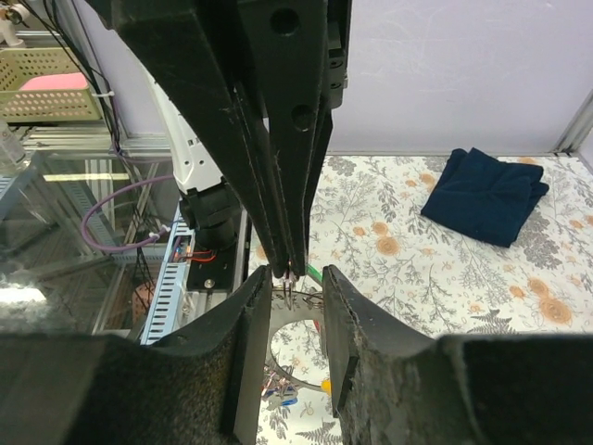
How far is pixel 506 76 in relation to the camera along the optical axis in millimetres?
723

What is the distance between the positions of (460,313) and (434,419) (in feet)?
1.840

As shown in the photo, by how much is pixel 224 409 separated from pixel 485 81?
0.841 meters

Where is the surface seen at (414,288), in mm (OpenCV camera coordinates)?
(178, 96, 563)

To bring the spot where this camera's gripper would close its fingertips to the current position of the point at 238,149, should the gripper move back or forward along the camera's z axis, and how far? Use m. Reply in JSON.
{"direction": "back", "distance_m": 0.024}

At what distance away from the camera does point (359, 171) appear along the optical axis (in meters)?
0.745

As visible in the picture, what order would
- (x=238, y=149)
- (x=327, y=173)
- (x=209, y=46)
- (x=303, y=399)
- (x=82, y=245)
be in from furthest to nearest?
(x=327, y=173) → (x=82, y=245) → (x=303, y=399) → (x=238, y=149) → (x=209, y=46)

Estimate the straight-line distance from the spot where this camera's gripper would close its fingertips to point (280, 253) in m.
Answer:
0.014

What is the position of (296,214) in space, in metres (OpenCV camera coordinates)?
(-0.001, -0.005, 0.146)

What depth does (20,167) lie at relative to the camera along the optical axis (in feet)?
2.361

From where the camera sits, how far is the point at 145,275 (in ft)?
1.884

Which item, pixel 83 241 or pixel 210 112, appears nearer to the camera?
pixel 210 112

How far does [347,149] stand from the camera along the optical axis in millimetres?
856

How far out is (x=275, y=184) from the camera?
13.9 cm

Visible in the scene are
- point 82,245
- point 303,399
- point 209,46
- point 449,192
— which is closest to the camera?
point 209,46

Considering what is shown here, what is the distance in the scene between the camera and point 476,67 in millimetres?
709

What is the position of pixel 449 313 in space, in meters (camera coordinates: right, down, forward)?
(0.223, 0.129, 0.536)

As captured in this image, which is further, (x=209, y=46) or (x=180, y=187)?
(x=180, y=187)

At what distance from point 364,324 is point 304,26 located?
75 mm

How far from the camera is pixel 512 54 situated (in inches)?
27.16

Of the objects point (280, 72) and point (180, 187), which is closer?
point (280, 72)

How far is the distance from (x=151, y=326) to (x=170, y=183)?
12.30 inches

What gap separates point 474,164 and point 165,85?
724 millimetres

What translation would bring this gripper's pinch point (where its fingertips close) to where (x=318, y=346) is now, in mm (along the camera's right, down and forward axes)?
(26, 146, 351)

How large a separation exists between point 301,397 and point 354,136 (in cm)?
57.3

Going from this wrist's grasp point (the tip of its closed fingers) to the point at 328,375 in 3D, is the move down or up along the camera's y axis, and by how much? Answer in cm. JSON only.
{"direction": "down", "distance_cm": 17.7}

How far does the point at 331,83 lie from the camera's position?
153 mm
